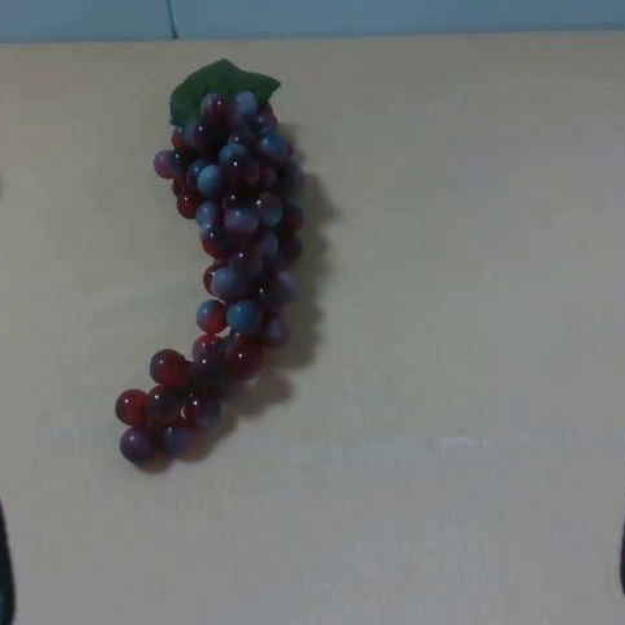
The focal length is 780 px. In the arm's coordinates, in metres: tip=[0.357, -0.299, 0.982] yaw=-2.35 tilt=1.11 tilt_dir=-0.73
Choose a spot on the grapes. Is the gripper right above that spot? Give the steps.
Grapes: pixel (222, 261)
Where the gripper would land: below the picture
Offset right in the picture ≈ -0.054 m
Offset up in the picture ≈ 0.253 m
Picture right, in the arm's axes = (cos(yaw), sin(yaw)) = (cos(-2.35), sin(-2.35)) = (-0.703, -0.711)
Picture up, in the arm's axes = (-sin(yaw), cos(yaw)) = (0.711, -0.703)
Move = offset right × picture right + offset up × picture up = -0.054 × (-0.703, -0.711) + 0.253 × (0.711, -0.703) = (0.218, -0.139) m
New position = tip + move = (0.357, -0.299) + (0.218, -0.139) = (0.575, -0.438) m
Distance to move = √(0.218² + (-0.139)²) = 0.259 m
Lined up (within 0.02 m)? 0.259 ≥ 0.02, so no
